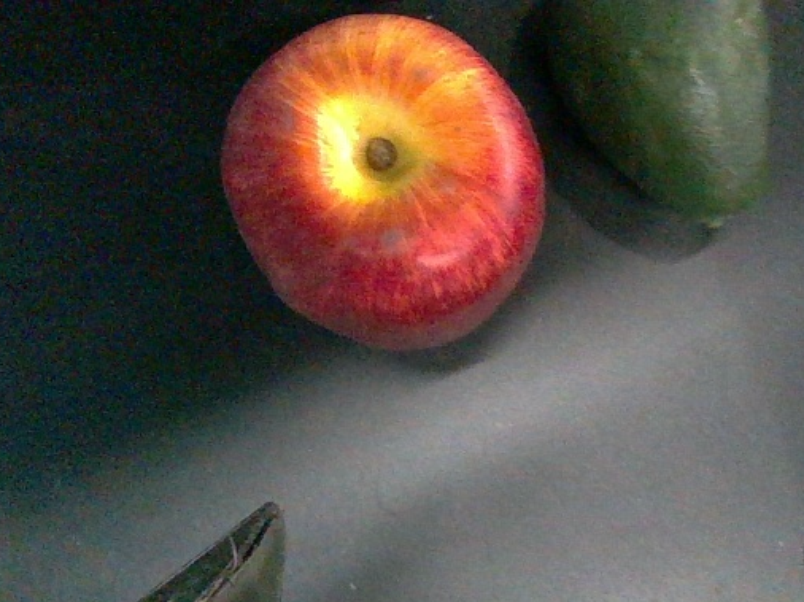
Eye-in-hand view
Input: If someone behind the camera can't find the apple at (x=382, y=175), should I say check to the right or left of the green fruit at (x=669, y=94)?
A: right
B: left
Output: B
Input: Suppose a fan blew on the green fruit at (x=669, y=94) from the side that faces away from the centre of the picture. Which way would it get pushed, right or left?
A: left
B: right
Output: A
